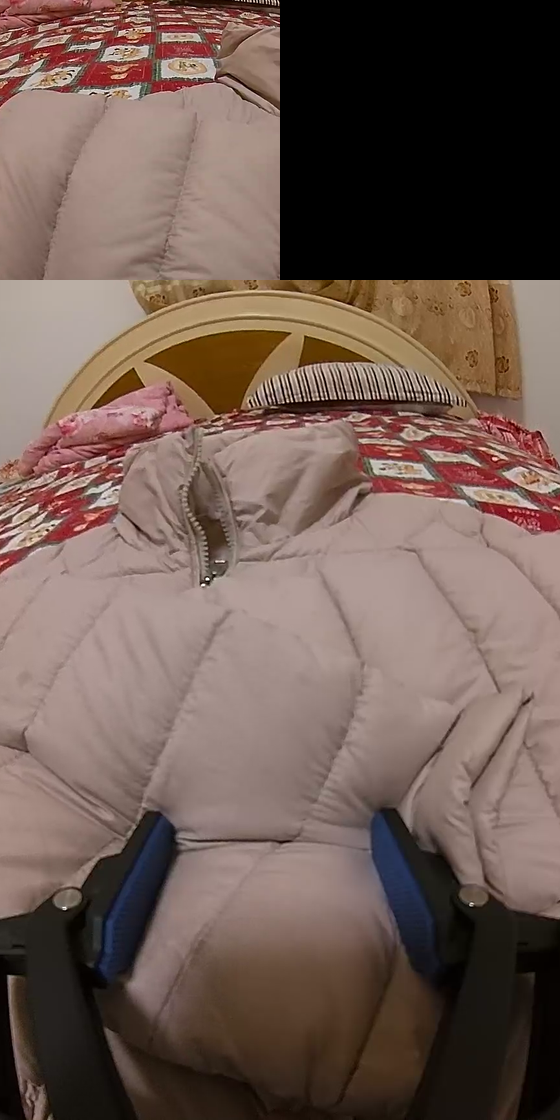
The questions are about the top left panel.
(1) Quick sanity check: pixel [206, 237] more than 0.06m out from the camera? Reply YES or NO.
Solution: YES.
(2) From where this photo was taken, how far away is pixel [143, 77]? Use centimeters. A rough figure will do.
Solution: 34cm.
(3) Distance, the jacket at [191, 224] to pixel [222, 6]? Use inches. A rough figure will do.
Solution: 45in.
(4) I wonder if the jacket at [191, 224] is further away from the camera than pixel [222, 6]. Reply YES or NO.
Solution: NO.
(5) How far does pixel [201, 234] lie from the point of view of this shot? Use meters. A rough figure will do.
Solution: 0.09m.
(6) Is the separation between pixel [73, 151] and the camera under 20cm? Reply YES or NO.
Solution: YES.
